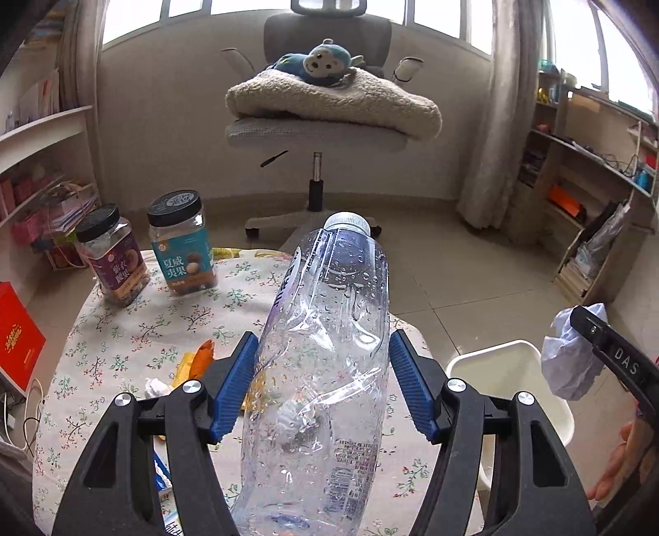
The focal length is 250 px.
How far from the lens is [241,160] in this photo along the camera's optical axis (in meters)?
1.081

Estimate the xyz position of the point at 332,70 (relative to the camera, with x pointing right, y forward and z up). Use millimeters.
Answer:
(19, 486, 503)

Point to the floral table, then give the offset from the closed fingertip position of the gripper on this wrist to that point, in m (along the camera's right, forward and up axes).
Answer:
(124,330), offset (-0.330, 0.185, -0.060)

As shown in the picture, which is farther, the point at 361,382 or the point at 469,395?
the point at 361,382

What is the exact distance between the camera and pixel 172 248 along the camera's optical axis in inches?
13.27

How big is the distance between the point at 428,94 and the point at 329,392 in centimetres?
143.0

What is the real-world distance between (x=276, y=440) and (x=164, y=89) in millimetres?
1332

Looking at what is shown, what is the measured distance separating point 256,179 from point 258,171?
44mm

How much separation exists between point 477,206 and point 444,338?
85.1cm

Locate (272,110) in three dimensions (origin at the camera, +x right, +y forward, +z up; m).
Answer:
(-0.128, 0.519, 0.396)

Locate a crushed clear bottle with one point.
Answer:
[325, 371]

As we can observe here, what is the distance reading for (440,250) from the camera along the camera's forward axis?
1.068 meters

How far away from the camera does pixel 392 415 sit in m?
0.262

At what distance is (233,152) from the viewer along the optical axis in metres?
1.048

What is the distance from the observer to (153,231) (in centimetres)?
31.6

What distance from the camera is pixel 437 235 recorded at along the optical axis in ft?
3.857

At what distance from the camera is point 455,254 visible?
3.469ft

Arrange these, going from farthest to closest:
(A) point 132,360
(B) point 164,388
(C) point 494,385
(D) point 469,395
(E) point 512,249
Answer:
(E) point 512,249, (C) point 494,385, (A) point 132,360, (B) point 164,388, (D) point 469,395

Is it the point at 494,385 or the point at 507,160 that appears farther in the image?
the point at 507,160
